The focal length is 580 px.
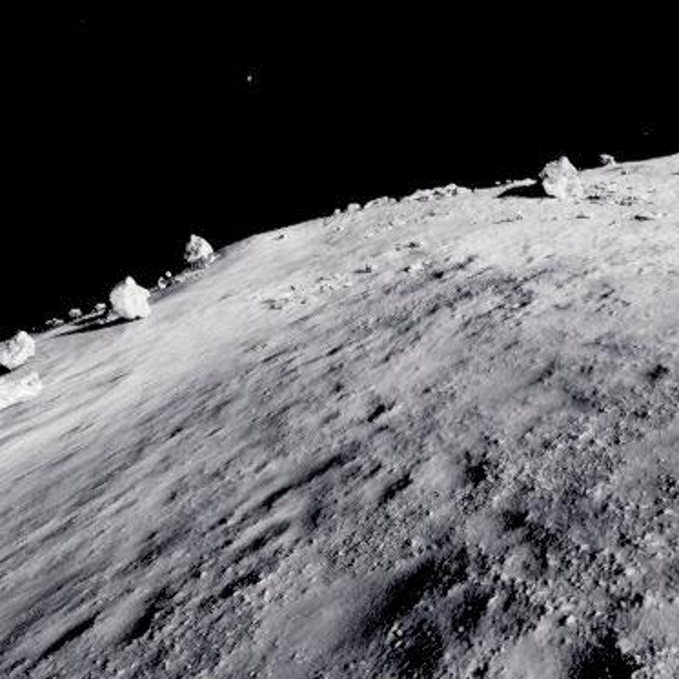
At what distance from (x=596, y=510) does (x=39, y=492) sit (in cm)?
1260

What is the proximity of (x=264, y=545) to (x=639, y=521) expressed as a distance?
4.28 meters

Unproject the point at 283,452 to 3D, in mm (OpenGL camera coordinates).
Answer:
(-1034, -2021, -10761)

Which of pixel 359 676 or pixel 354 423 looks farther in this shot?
pixel 354 423

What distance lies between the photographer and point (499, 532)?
5.78 meters

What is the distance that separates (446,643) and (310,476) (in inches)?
193

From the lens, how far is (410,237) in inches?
1644

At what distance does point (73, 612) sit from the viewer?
24.7 feet

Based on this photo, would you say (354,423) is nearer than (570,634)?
No

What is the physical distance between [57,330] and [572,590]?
5780 centimetres

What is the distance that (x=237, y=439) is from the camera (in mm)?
12376

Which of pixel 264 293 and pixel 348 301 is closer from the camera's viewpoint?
pixel 348 301

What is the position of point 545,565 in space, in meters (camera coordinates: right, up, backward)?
(1.69, -1.85, -4.98)

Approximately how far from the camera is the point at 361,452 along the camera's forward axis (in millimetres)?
9429

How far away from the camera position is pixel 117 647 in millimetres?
6273

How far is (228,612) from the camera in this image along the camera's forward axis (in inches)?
243

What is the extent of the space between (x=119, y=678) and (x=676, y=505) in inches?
209

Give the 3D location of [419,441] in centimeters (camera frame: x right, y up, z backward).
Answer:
(121, -152, -900)

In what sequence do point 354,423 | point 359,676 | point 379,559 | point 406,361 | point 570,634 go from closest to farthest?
point 570,634 → point 359,676 → point 379,559 → point 354,423 → point 406,361

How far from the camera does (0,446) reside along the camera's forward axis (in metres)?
19.4

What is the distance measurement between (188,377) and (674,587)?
18007mm

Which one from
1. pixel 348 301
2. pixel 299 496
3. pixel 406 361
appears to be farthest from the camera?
pixel 348 301

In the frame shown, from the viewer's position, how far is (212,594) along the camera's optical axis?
6.66 metres
